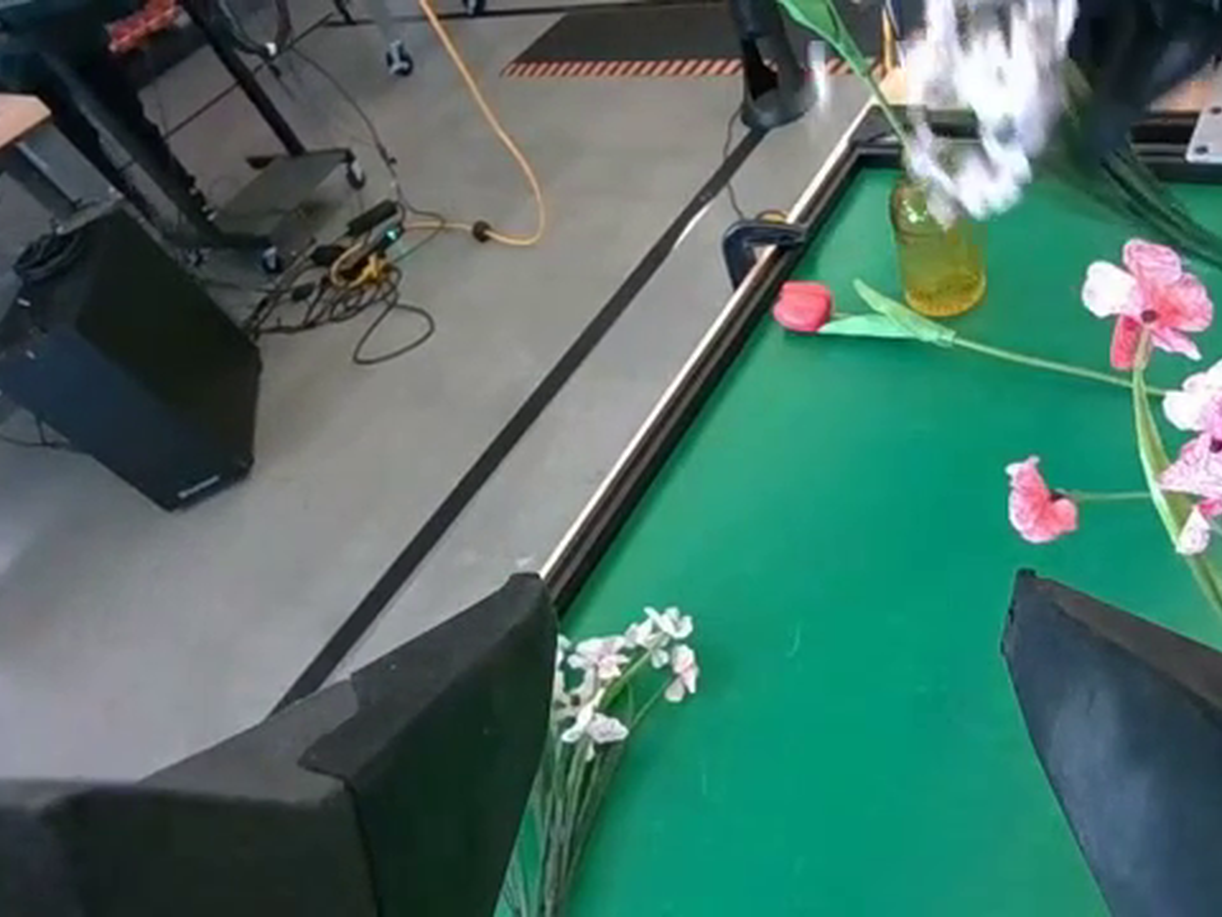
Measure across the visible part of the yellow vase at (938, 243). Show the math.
True size ≈ 6.0 cm
Opposite edges: (897, 249), (980, 237)
Size in pixels = √((980 − 897)² + (249 − 237)²) = 84 px
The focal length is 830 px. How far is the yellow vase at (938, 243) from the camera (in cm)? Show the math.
Distance = focal length × true size ÷ size in pixels = 830 × 6.0 ÷ 84 = 59.3 cm
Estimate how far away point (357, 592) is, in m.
1.85
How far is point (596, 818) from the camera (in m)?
0.48
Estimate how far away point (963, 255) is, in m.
0.61
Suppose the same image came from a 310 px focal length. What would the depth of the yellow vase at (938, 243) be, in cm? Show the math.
Distance = focal length × true size ÷ size in pixels = 310 × 6.0 ÷ 84 = 22.1 cm
